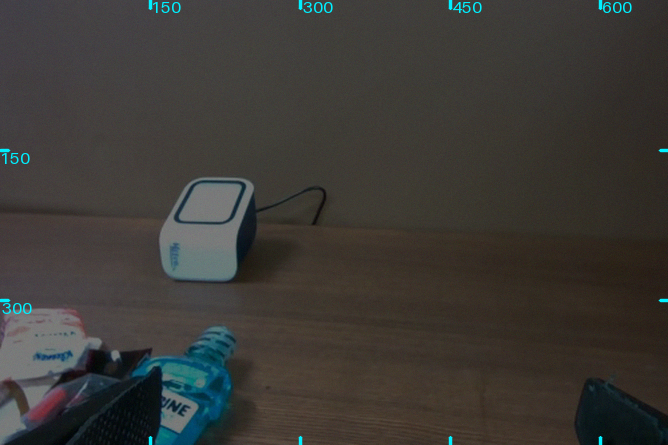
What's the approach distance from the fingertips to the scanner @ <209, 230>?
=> about 369mm
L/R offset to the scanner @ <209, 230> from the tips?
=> left 180mm
